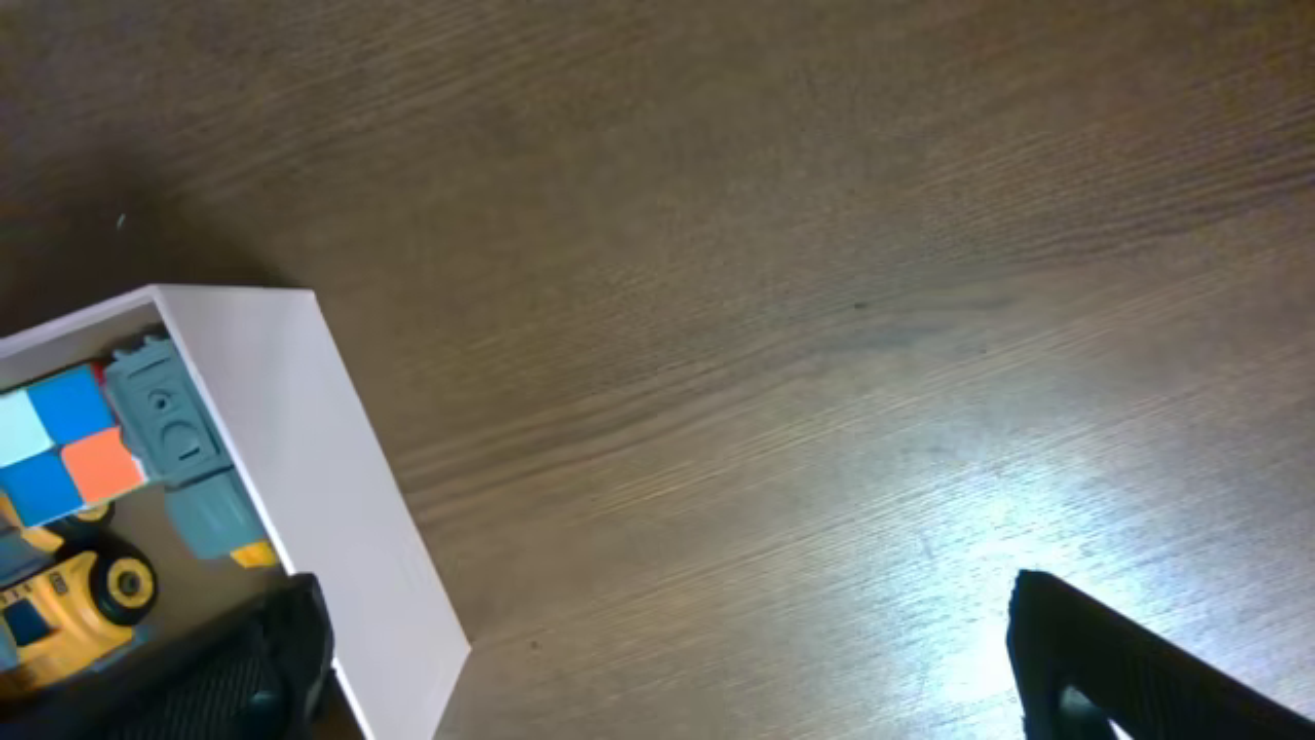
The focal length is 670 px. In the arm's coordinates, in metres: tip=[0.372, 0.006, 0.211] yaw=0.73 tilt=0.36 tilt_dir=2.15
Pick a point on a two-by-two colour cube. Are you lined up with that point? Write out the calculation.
Two-by-two colour cube: pixel (70, 465)
Spot straight below the gripper: (627, 406)
Offset right in the image ≈ -0.213 m
Offset up in the image ≈ -0.016 m
Image right, in the arm's axes = (cos(yaw), sin(yaw)) = (cos(0.73), sin(0.73)) = (0.745, 0.667)
Image up, in the arm's axes = (-sin(yaw), cos(yaw)) = (-0.667, 0.745)
Move = offset right × image right + offset up × image up = -0.213 × (0.745, 0.667) + (-0.016) × (-0.667, 0.745) = (-0.148, -0.154) m
New position = tip + move = (0.372, 0.006) + (-0.148, -0.154) = (0.224, -0.148) m
Distance to move = √((-0.148)² + (-0.154)²) = 0.214 m
Lined up (within 0.02 m)? 0.214 ≥ 0.02, so no
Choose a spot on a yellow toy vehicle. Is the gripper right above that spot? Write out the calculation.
Yellow toy vehicle: pixel (74, 605)
Spot straight below the gripper: (627, 406)
Offset right in the image ≈ -0.228 m
Offset up in the image ≈ -0.078 m
Image right, in the arm's axes = (cos(yaw), sin(yaw)) = (cos(0.73), sin(0.73)) = (0.745, 0.667)
Image up, in the arm's axes = (-sin(yaw), cos(yaw)) = (-0.667, 0.745)
Move = offset right × image right + offset up × image up = -0.228 × (0.745, 0.667) + (-0.078) × (-0.667, 0.745) = (-0.118, -0.210) m
New position = tip + move = (0.372, 0.006) + (-0.118, -0.210) = (0.254, -0.204) m
Distance to move = √((-0.118)² + (-0.210)²) = 0.241 m
Lined up (within 0.02 m)? 0.241 ≥ 0.02, so no
